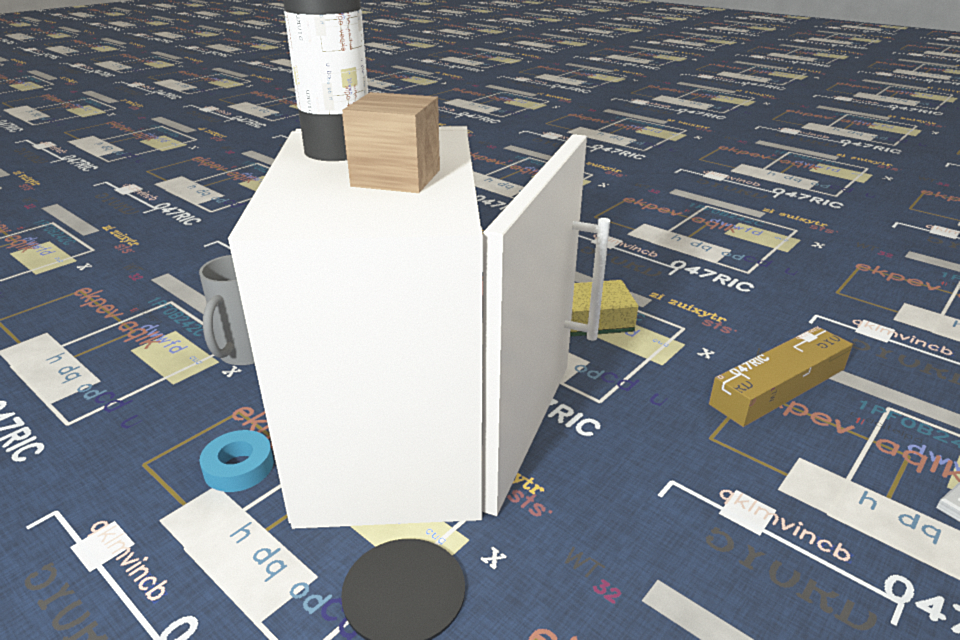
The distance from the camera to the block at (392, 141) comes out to fifty centimetres.
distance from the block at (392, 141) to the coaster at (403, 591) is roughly thirty-five centimetres
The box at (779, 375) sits seventy-two centimetres from the camera.
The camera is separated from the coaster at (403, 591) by fifty-three centimetres.
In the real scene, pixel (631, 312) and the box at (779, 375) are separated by nineteen centimetres, point to point.
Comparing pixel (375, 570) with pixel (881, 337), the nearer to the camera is pixel (375, 570).
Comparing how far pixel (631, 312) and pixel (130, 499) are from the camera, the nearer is pixel (130, 499).
